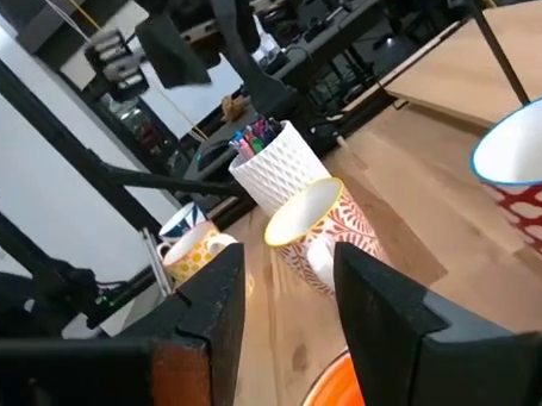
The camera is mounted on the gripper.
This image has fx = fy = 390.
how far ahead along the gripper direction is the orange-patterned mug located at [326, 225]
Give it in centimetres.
About 18.0 centimetres, forward only.

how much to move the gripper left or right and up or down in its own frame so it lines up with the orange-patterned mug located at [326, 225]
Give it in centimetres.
The in-plane displacement from the gripper axis to the orange-patterned mug located at [326, 225] amounts to 4.4 centimetres to the right and 7.4 centimetres down.

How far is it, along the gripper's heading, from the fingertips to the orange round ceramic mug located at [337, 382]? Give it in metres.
It's 0.043 metres.

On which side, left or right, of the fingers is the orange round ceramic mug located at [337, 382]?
The answer is right.

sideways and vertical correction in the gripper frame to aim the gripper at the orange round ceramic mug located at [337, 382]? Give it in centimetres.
Go 2.7 centimetres to the right and 9.1 centimetres down.

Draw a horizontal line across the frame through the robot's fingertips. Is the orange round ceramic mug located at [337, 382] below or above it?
The orange round ceramic mug located at [337, 382] appears below the robot's fingertips in the frame.

